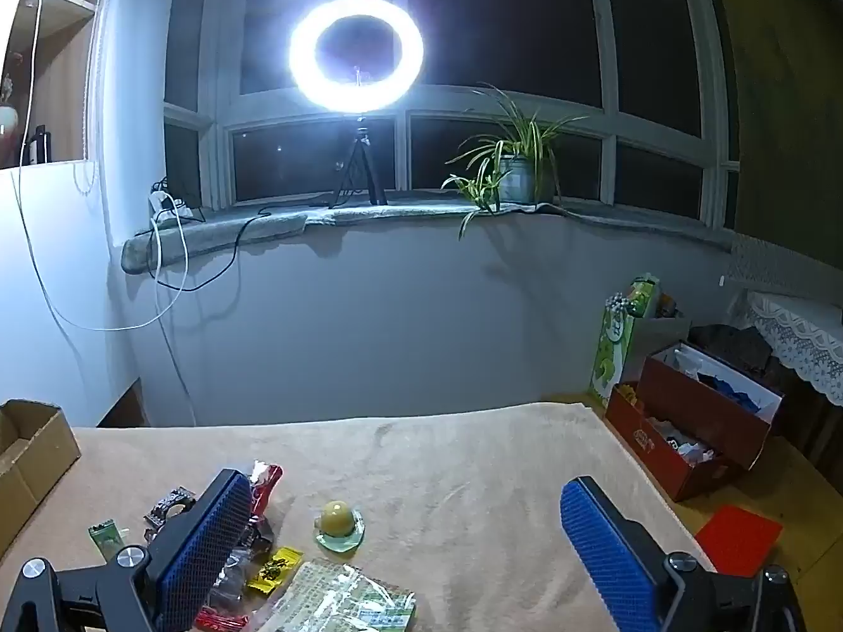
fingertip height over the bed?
15.2 cm
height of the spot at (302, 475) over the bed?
0.0 cm
